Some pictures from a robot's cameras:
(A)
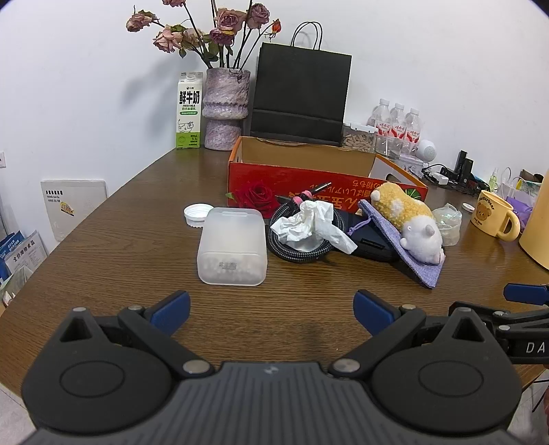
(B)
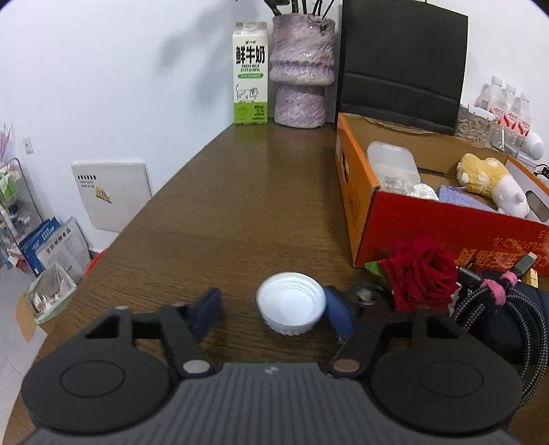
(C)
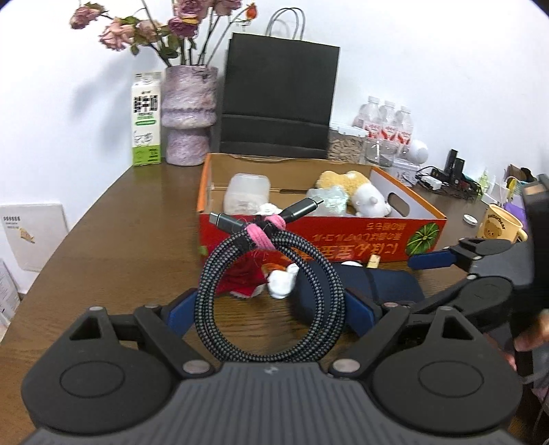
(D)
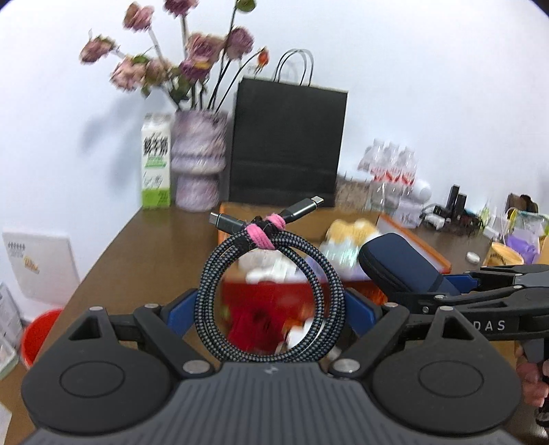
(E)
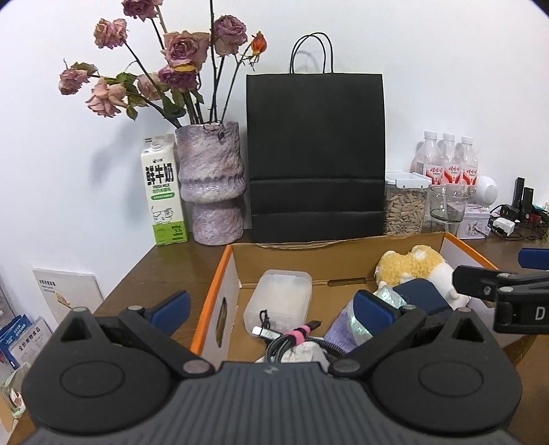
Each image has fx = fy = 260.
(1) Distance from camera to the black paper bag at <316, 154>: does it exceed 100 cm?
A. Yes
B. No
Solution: B. No
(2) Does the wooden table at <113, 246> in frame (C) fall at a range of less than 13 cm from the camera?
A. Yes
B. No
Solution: B. No
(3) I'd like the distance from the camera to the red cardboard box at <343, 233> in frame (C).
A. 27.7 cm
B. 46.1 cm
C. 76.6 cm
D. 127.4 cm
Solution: A. 27.7 cm
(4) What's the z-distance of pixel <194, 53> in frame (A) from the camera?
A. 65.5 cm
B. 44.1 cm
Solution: A. 65.5 cm
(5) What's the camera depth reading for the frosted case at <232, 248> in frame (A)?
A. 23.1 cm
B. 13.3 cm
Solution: A. 23.1 cm
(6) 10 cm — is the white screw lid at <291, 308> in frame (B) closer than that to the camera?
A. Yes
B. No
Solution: B. No
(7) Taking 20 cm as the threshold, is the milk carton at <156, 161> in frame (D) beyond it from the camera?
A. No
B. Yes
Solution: B. Yes
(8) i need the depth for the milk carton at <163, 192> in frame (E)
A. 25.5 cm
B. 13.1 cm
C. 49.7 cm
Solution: C. 49.7 cm
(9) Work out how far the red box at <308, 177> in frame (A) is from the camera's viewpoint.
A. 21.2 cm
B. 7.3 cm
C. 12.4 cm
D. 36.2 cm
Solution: D. 36.2 cm
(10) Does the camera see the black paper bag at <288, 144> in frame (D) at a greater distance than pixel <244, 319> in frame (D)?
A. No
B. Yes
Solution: B. Yes
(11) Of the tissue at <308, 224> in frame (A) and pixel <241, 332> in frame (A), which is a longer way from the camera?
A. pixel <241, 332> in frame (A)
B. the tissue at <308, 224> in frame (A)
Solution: B. the tissue at <308, 224> in frame (A)
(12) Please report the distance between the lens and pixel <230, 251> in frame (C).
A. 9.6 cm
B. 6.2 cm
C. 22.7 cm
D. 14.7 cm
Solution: D. 14.7 cm
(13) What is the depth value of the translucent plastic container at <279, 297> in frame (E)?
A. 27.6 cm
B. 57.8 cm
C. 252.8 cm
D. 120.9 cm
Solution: A. 27.6 cm
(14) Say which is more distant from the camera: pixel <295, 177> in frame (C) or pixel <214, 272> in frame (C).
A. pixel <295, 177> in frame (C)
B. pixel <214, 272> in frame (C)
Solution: A. pixel <295, 177> in frame (C)
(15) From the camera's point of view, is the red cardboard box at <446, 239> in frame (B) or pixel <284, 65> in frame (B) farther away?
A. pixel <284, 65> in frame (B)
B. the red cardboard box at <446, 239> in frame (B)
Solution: A. pixel <284, 65> in frame (B)
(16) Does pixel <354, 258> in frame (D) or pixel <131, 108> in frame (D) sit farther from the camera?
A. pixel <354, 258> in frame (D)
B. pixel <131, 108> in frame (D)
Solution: B. pixel <131, 108> in frame (D)
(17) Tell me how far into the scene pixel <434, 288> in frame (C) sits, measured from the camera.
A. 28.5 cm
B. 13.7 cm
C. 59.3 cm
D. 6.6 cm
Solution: A. 28.5 cm
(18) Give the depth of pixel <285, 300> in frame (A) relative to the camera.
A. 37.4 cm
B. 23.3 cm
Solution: B. 23.3 cm
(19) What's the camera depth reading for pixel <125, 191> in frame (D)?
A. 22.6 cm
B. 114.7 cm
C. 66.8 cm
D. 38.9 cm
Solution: C. 66.8 cm
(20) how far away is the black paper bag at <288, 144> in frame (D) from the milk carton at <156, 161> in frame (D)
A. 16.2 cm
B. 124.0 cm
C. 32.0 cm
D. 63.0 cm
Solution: C. 32.0 cm
